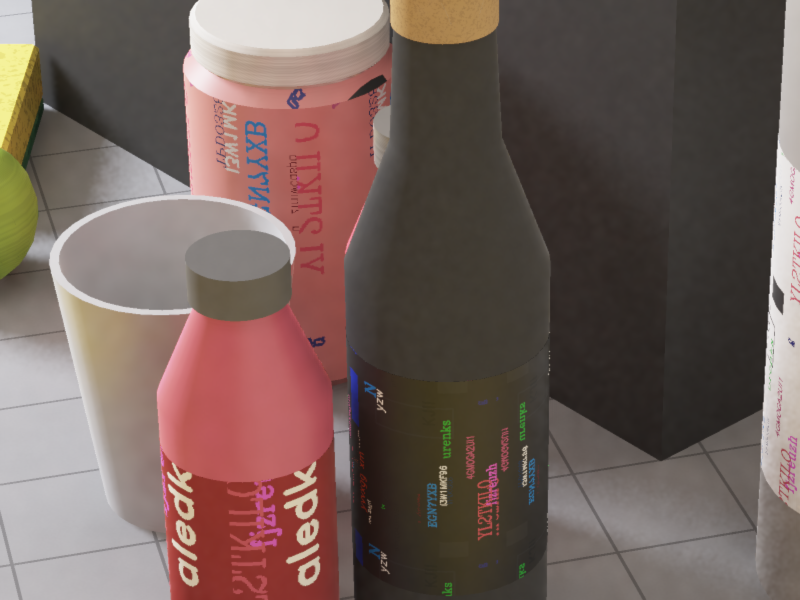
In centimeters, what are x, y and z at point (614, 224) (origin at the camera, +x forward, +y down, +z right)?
(96.6, -2.5, 7.2)

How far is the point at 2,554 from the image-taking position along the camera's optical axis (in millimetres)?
950

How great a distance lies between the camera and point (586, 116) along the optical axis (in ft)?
3.14

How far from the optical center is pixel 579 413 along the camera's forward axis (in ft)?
3.34

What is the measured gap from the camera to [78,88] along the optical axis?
1214 mm

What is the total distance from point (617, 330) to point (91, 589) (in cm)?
20.1

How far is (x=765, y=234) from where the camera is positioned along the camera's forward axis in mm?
981

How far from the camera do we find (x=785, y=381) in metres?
0.88

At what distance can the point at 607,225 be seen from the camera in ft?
3.18

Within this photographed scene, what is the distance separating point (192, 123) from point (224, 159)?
20mm

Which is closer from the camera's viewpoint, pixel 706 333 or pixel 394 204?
pixel 394 204

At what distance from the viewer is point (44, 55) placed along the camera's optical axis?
122.7 centimetres

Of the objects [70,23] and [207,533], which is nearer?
[207,533]

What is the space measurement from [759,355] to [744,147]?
0.09m

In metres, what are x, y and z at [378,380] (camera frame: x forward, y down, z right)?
(0.829, 0.023, -0.006)

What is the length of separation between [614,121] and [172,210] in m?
0.15

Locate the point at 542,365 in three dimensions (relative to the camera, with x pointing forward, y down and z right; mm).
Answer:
(838, 19, 42)

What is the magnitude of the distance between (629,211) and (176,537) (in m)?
0.21

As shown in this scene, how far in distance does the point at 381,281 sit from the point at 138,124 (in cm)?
39.2

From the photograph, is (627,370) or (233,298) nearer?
(233,298)

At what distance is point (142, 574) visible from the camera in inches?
36.95

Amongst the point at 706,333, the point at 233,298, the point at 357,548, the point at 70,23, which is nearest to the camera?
the point at 233,298

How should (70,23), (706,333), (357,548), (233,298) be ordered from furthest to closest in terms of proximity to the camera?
1. (70,23)
2. (706,333)
3. (357,548)
4. (233,298)
